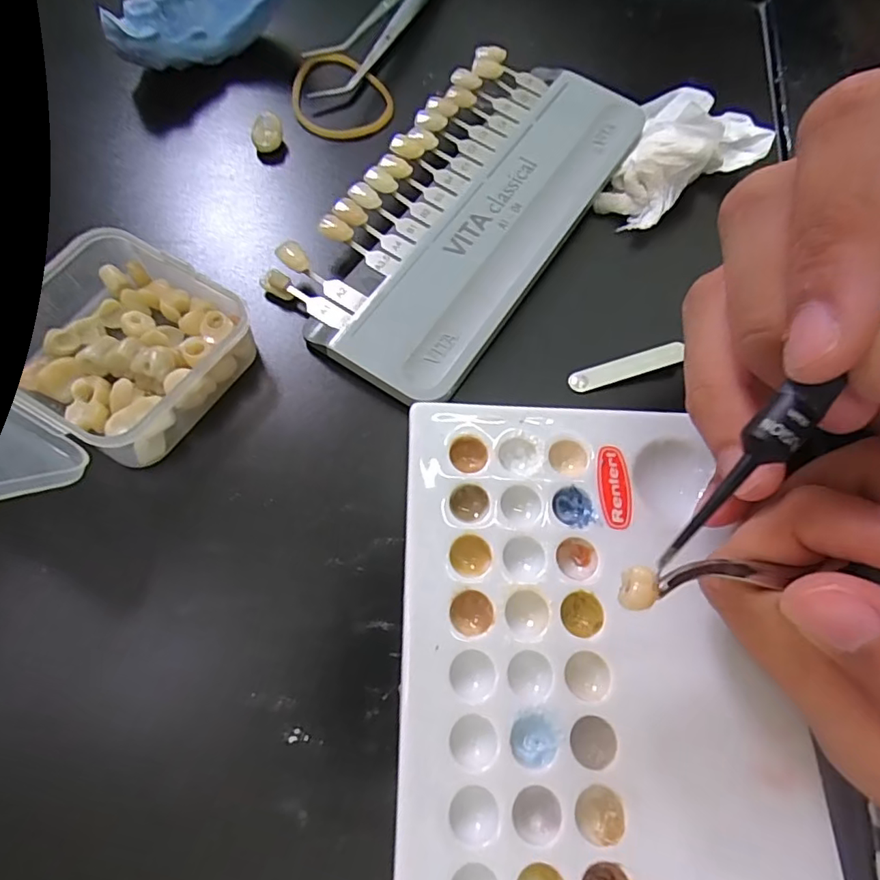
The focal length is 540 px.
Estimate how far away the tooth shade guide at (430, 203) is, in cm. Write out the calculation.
Opposite edges: (571, 72), (352, 373)
Real size ≈ 12.7 cm
Apparent size = √((571 - 352)² + (373 - 72)²) = 372 px
Depth = focal length × real size / apparent size = 540 × 12.7 / 372 = 18.4 cm
